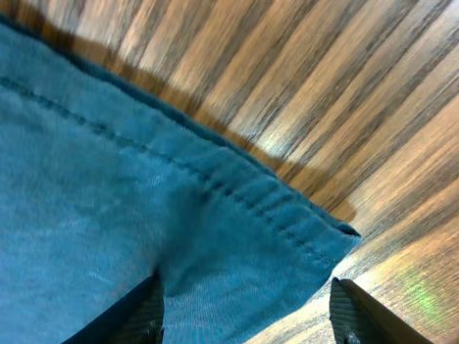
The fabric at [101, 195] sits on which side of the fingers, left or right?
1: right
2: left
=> 2
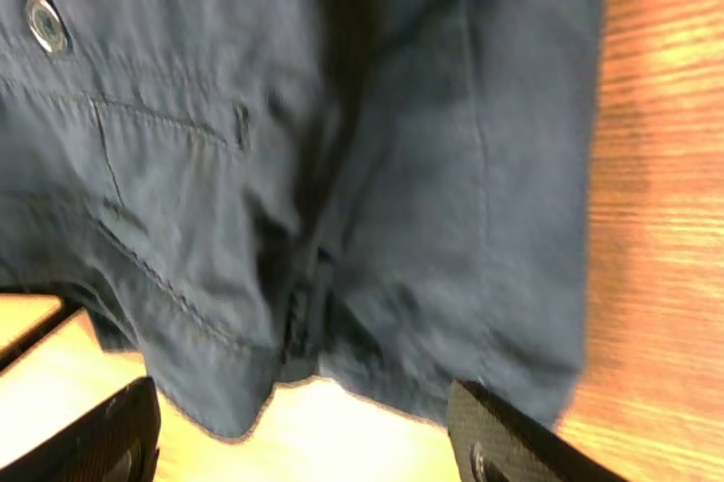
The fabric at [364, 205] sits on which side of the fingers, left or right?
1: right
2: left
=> 1
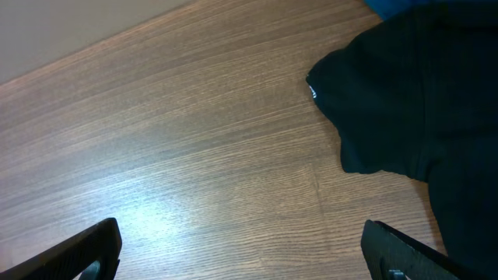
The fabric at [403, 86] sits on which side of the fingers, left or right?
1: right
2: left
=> 1
